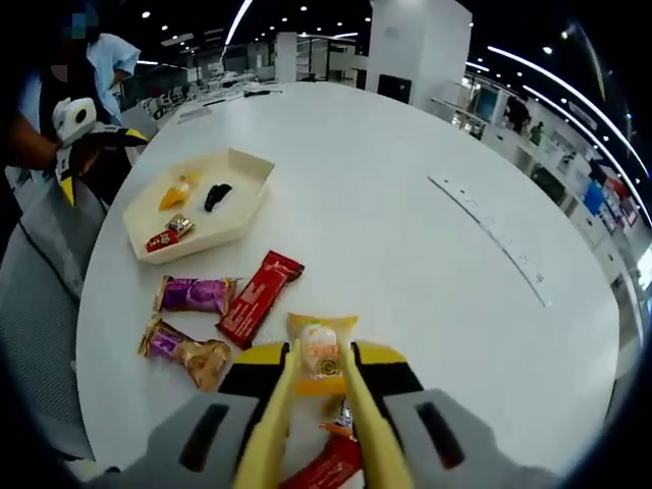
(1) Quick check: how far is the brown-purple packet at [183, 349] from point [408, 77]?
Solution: 3.059 m
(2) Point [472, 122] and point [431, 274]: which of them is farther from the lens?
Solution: point [472, 122]
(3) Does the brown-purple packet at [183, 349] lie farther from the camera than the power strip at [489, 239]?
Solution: no
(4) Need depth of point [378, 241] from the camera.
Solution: 0.220 m
